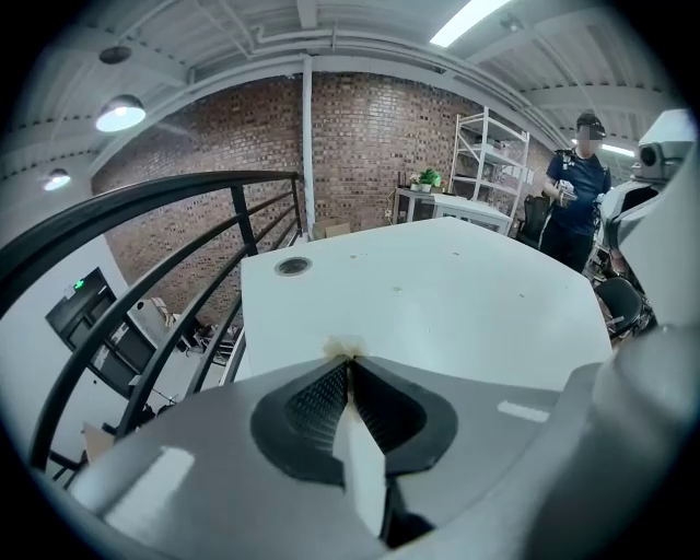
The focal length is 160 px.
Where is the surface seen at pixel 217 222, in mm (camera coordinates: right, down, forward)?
(-2328, -934, 2309)

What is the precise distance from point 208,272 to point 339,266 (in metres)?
3.85

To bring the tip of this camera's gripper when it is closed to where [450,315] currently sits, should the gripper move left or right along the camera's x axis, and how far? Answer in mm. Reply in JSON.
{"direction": "right", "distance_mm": 112}

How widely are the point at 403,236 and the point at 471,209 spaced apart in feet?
3.33

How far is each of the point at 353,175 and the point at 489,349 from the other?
2.53 meters

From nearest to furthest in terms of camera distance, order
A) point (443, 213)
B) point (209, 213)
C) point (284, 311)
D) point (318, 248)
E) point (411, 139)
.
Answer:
1. point (284, 311)
2. point (318, 248)
3. point (443, 213)
4. point (411, 139)
5. point (209, 213)

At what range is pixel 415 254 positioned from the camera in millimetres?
327

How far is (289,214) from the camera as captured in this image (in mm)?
2406

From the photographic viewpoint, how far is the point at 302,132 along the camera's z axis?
5.795ft

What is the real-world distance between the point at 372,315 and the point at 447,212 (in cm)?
125.7

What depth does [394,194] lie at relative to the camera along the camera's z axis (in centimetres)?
235.1

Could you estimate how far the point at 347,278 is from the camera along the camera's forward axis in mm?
254

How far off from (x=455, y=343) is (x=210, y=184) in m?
0.82

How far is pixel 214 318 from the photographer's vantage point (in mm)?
3214

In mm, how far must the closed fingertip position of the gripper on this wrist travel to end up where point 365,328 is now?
65

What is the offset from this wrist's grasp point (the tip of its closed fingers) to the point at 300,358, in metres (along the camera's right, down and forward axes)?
(-0.058, 0.024, 0.034)

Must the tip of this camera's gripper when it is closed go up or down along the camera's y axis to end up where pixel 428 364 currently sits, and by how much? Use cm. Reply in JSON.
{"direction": "down", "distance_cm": 2.8}

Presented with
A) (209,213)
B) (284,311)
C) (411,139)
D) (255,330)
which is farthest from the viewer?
(209,213)

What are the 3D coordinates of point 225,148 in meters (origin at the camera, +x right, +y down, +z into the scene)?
(-1.843, -1.873, 1.689)

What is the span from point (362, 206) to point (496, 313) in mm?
2512

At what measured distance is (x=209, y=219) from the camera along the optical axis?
7.395 feet

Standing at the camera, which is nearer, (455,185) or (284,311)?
(284,311)

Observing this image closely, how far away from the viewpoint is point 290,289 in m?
0.23

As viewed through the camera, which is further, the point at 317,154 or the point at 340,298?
the point at 317,154

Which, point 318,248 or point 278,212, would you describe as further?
point 278,212

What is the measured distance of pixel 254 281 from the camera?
9.72 inches

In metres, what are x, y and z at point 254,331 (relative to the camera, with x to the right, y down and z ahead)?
(-0.111, 0.062, 0.166)
